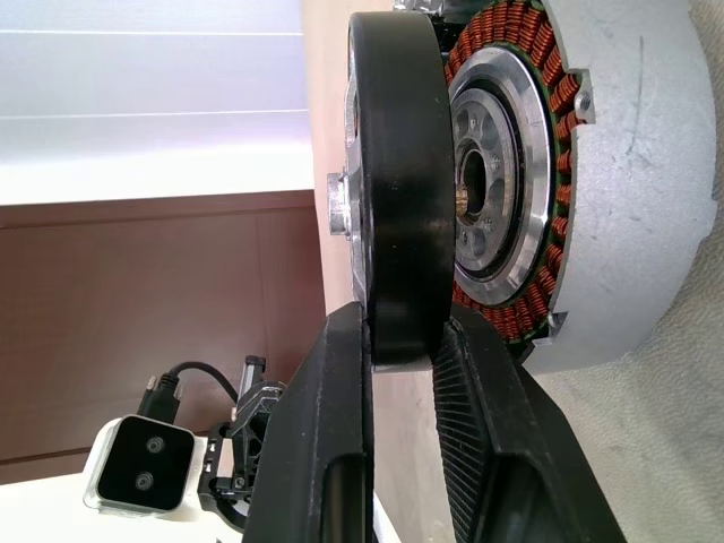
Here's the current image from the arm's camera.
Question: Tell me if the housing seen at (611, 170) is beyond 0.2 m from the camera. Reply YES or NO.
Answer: NO.

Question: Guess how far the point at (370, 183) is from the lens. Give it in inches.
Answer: 2.9 in.

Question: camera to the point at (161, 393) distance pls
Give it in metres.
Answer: 0.251 m.

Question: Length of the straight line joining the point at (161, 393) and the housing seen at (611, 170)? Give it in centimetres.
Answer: 24.8 cm.

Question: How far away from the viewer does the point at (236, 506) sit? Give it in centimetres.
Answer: 22.9 cm.

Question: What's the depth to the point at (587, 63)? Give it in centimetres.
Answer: 7.4 cm.

